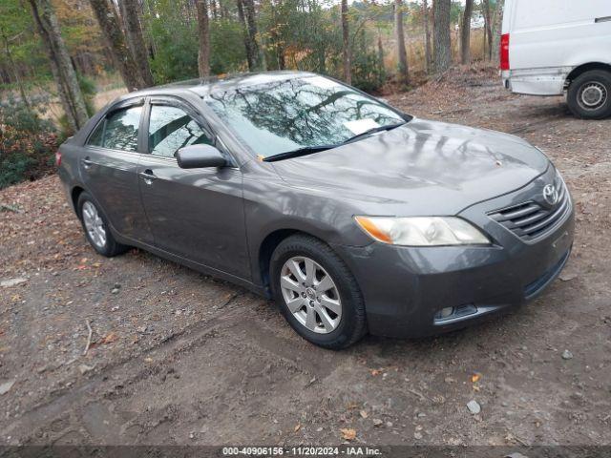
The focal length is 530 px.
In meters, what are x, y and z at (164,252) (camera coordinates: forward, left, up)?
(4.44, 1.19, -0.20)

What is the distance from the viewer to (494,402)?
2754 mm

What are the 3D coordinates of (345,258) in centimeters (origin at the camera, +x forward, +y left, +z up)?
(297, -22, -16)

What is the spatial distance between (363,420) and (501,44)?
7.72m

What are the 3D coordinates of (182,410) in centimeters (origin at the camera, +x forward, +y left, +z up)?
(303, 70, -104)

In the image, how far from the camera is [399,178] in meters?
3.12

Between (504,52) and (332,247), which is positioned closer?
(332,247)

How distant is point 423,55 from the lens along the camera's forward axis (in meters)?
22.0

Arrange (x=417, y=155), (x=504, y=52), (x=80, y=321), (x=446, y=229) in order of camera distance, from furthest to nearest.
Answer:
(x=504, y=52), (x=80, y=321), (x=417, y=155), (x=446, y=229)

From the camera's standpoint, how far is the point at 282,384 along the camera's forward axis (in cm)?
312

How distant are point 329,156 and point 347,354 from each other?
1.29 meters

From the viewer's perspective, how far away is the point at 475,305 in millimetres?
2912

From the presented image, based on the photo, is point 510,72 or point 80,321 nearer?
point 80,321

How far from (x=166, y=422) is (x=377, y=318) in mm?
1320

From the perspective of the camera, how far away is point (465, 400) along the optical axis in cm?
279

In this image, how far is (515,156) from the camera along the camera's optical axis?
3.46m

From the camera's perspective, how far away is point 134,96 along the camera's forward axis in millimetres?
4766

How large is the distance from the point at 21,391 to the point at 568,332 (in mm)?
3488

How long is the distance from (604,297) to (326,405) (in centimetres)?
208

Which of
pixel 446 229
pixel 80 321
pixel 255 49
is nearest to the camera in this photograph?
pixel 446 229

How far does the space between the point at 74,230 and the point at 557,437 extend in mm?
5798

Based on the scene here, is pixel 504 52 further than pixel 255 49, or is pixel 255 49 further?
pixel 255 49

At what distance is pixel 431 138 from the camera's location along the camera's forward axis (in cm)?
386
